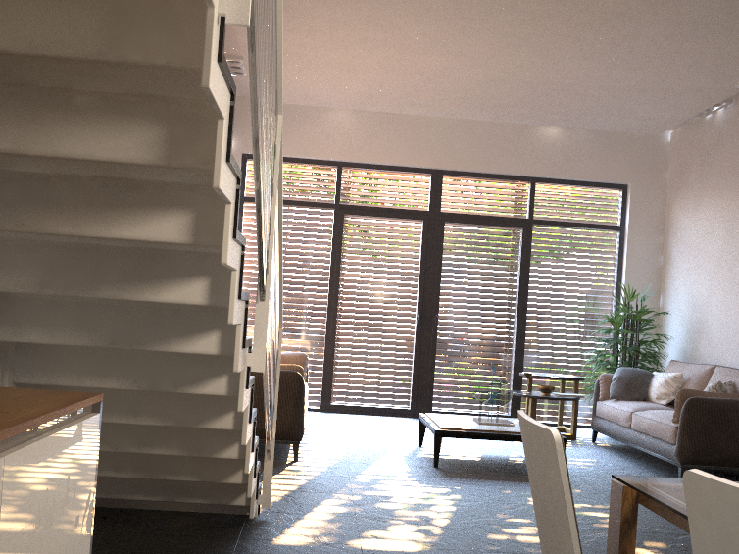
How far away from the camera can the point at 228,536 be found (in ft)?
14.0

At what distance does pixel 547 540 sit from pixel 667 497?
0.41 m

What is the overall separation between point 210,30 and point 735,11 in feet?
17.2

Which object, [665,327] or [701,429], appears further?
[665,327]

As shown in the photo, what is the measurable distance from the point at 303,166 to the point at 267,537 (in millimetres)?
6426

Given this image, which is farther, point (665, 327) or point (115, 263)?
point (665, 327)

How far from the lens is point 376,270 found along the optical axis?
400 inches

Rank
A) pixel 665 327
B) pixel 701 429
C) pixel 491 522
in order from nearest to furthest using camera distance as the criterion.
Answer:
pixel 491 522, pixel 701 429, pixel 665 327

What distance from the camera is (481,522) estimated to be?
495 cm

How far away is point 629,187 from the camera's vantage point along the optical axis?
33.6ft

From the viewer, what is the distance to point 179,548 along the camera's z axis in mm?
4000

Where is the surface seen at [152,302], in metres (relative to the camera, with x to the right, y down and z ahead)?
(-0.68, 0.08, 2.74)

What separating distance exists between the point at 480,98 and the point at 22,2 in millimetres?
7319

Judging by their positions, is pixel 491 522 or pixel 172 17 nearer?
pixel 172 17

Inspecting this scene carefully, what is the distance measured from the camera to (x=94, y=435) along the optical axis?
7.21ft

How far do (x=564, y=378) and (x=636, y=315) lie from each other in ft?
3.50

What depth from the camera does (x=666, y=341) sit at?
32.4 ft

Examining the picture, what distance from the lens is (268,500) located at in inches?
187

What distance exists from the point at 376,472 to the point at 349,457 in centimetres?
62

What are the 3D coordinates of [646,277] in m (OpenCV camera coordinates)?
(3.25, 0.01, 10.17)

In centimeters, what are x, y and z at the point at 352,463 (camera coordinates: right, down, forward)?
(-13, 144, 665)

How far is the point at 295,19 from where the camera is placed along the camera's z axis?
6874 millimetres

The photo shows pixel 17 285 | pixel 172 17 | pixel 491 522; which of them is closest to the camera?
pixel 172 17
